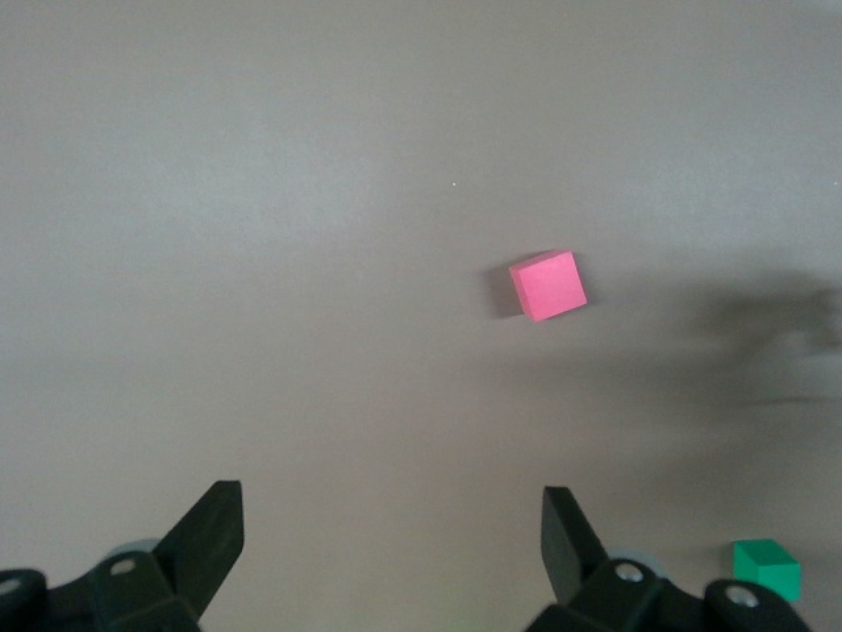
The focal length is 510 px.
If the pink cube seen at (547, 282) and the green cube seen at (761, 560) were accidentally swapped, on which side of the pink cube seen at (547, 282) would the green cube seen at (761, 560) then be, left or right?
left
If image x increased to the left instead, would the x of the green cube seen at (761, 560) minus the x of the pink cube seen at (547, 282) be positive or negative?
negative
